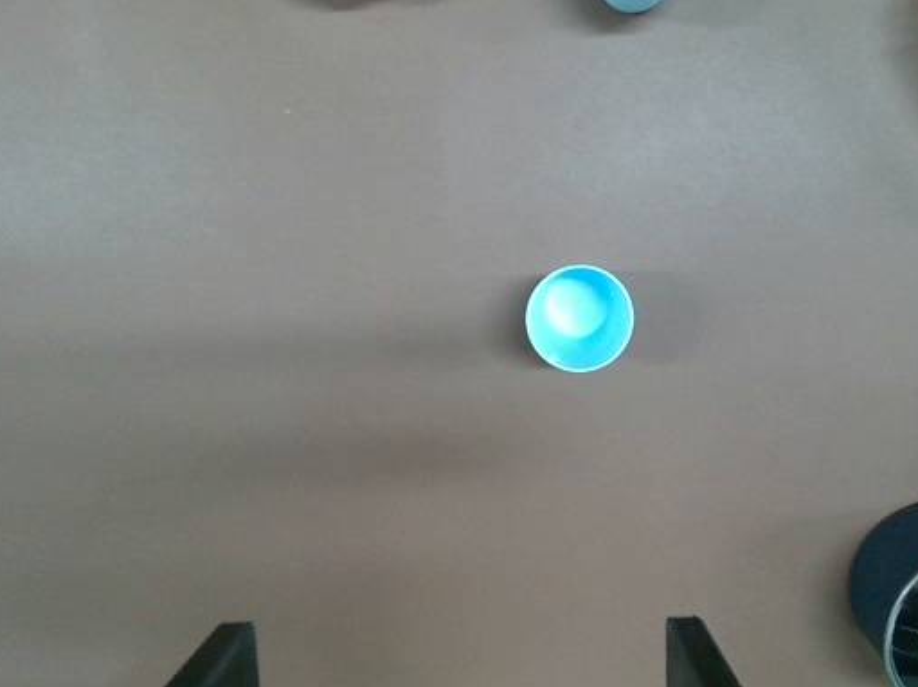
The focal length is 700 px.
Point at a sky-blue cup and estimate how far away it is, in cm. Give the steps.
Pixel: (580, 310)
Edges: (531, 342), (626, 295)
Size in pixels = sqrt((626 - 531)^2 + (342 - 295)^2) = 106 px
Actual size ≈ 8.0 cm
Depth = focal length * actual size / size in pixels = 700 * 8.0 / 106 = 52.8 cm
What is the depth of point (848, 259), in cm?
55.2
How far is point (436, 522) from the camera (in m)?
0.621
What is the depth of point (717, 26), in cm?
52.2
